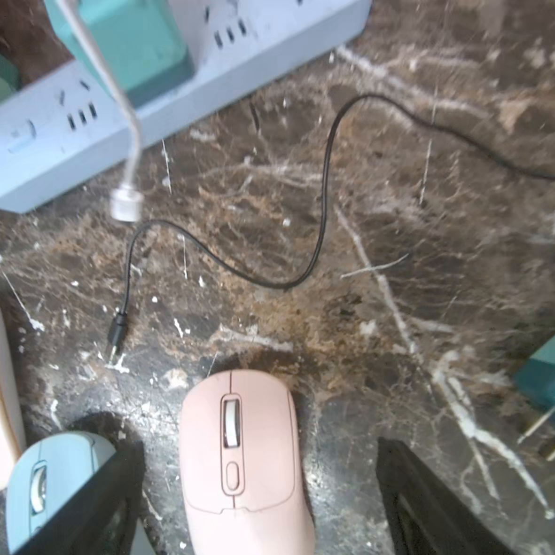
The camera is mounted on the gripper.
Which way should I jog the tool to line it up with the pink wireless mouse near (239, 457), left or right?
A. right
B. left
B
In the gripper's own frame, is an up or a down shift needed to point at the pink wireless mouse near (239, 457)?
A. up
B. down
B
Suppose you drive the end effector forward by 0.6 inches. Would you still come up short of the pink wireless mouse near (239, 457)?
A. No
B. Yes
B
